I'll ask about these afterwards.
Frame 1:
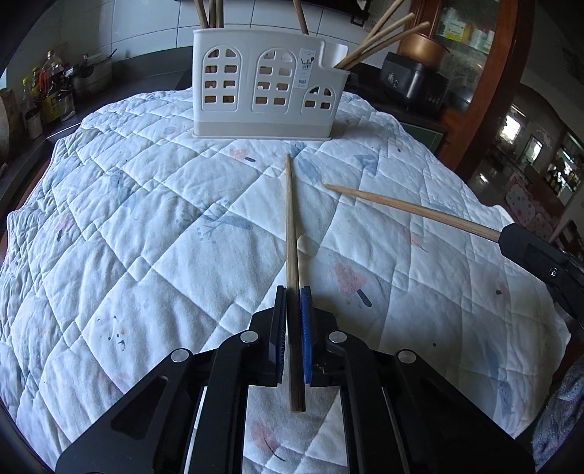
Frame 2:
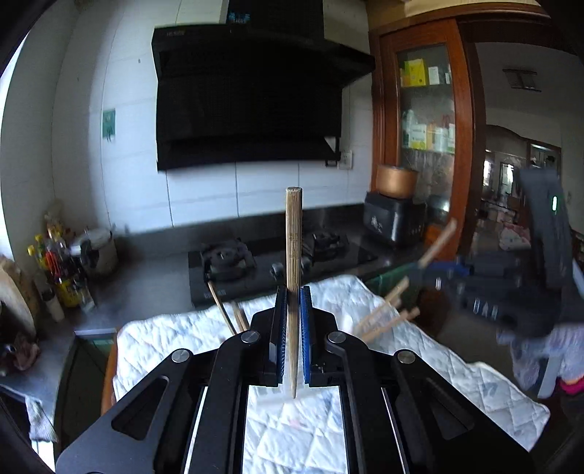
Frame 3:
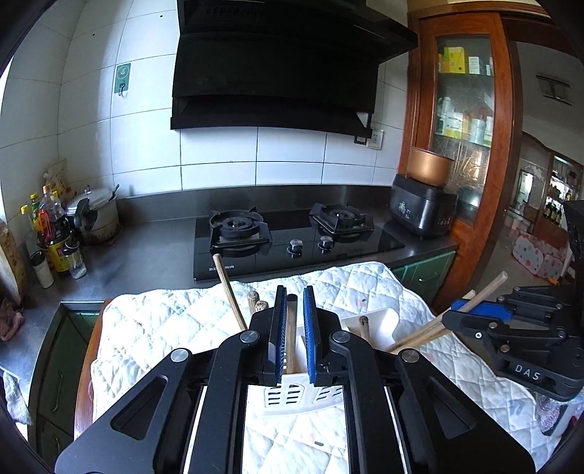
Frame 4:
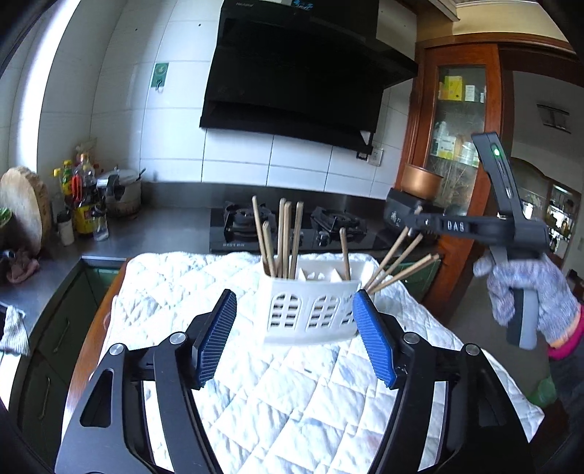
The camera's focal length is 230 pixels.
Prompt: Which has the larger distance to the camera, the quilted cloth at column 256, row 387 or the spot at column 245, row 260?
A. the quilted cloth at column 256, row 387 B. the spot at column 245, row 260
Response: B.

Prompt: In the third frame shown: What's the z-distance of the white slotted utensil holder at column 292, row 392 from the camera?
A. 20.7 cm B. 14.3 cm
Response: A.

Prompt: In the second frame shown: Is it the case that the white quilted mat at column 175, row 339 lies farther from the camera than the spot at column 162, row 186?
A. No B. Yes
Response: A.

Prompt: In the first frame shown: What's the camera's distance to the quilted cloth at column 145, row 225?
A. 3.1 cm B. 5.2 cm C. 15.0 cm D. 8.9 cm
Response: C.

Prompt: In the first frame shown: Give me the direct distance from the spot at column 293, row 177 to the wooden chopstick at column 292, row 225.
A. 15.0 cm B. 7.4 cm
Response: B.

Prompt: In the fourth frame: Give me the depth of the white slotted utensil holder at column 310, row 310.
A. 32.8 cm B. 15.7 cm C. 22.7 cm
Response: A.

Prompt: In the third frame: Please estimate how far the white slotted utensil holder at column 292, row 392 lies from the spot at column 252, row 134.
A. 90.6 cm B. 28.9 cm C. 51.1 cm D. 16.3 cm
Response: A.

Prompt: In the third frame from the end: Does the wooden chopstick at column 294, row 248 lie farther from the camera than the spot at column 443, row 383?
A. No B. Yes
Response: B.

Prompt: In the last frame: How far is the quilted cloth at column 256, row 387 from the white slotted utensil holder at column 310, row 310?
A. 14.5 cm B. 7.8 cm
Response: A.

